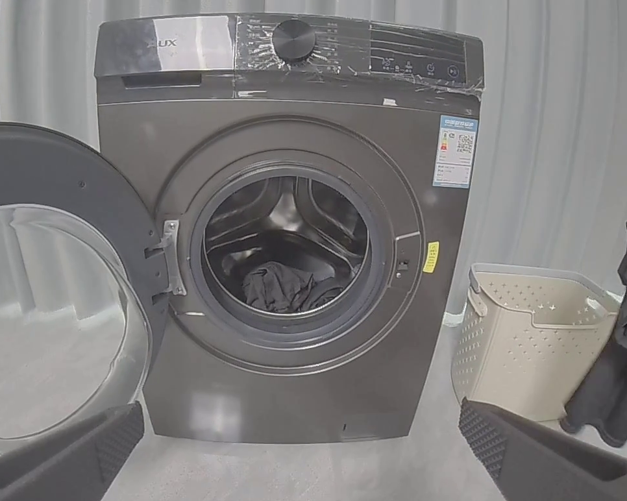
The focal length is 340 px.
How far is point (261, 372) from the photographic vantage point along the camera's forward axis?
0.62 metres

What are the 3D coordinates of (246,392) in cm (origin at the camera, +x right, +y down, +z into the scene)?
(-13.1, 28.6, 64.1)

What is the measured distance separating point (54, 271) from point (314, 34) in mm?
455

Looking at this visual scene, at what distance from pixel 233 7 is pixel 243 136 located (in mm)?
619

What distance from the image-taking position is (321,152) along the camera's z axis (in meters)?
0.50

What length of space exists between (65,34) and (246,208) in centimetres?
83.4

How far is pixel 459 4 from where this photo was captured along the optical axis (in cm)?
89.4

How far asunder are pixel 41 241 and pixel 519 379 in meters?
0.98

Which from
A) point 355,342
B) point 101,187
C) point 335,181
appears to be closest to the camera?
point 101,187

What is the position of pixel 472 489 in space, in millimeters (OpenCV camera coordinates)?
(354, 528, 616)

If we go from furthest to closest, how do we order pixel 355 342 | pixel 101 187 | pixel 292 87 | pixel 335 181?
1. pixel 355 342
2. pixel 335 181
3. pixel 292 87
4. pixel 101 187

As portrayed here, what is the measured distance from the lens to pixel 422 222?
543 mm

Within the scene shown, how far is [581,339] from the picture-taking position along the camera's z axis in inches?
26.83

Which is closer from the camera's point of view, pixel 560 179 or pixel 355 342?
pixel 355 342

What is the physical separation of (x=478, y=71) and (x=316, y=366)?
1.917 ft

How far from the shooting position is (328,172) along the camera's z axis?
1.655 ft

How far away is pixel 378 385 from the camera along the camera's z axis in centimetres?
66.4

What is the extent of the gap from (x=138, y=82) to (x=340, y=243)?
0.59 metres

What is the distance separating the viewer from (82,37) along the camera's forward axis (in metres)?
0.79

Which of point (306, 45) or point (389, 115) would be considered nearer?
point (306, 45)

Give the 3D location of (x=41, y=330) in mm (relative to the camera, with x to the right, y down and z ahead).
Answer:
(-332, 102, 335)

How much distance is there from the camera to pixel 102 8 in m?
0.74

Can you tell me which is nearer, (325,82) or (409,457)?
(325,82)
